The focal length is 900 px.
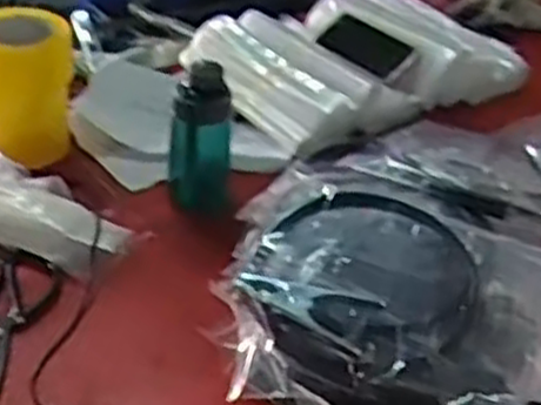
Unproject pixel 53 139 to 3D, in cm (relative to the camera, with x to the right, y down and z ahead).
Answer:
(-27.9, -8.2, 114.9)

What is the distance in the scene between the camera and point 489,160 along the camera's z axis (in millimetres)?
1085

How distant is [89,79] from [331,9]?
413 millimetres

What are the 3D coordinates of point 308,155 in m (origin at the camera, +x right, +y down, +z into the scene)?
(0.049, -0.060, 1.161)

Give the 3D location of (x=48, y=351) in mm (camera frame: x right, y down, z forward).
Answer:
(-213, 144, 853)

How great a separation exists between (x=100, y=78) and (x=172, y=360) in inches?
23.76

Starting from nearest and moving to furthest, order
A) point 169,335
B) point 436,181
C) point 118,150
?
point 169,335 → point 436,181 → point 118,150

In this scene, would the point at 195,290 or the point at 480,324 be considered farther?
the point at 195,290

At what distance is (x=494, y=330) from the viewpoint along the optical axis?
2.724ft

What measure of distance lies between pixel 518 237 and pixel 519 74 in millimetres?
445

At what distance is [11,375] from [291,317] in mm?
266

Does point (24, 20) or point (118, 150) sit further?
point (118, 150)

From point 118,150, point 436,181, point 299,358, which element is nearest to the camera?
point 299,358

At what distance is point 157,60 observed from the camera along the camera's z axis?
1.409m

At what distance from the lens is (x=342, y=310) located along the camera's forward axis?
817mm

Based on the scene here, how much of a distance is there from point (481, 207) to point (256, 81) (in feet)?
1.329

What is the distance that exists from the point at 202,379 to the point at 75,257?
0.698 feet

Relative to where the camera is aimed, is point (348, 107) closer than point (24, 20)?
No

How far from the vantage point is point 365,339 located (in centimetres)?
80.2

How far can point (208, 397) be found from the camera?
2.599 ft

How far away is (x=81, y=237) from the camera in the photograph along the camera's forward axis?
0.946 meters

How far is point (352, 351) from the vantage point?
786mm

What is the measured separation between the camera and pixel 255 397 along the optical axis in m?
0.788
